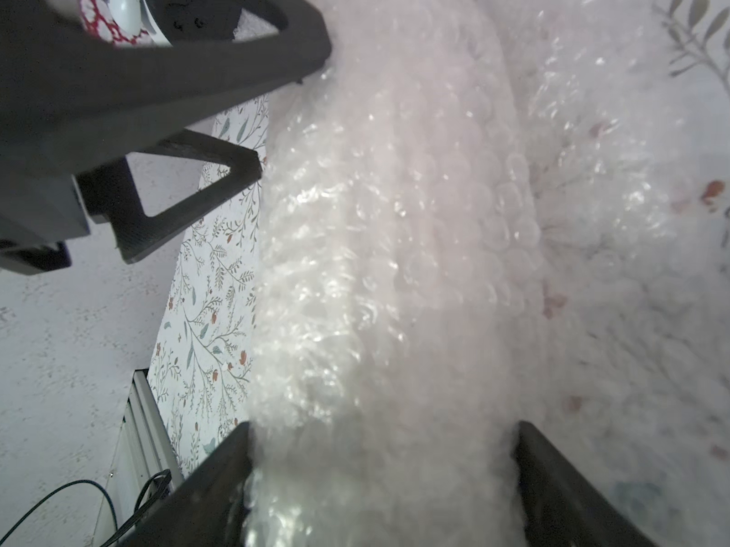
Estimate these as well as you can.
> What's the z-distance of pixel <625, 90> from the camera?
about 10.8 cm
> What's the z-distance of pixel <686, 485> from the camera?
about 8.4 cm
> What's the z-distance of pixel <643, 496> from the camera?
about 9.0 cm
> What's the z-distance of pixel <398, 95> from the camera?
about 8.3 cm
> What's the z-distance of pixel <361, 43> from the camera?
about 8.5 cm
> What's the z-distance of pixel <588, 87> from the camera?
about 11.7 cm
